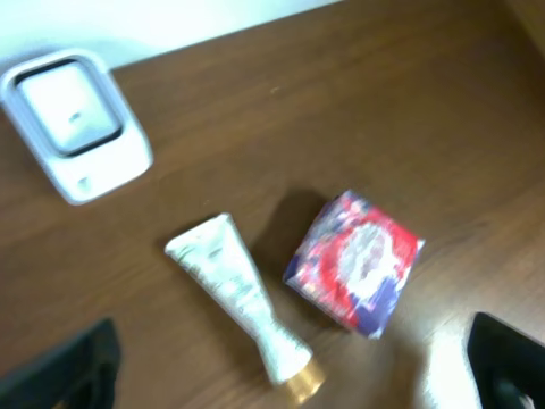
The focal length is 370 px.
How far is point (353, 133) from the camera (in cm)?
53.7
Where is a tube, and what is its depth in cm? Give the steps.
Location: (208, 250)
Edge pixels: (194, 229), (319, 384)
Span in pixels = √((319 - 194)² + (384 - 229)²) = 199 px
Actual span ≈ 21.1 cm
Depth = focal length · actual span / span in pixels = 370 · 21.1 / 199 = 39.2 cm
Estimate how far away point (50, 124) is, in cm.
34.4
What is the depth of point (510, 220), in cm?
58.1
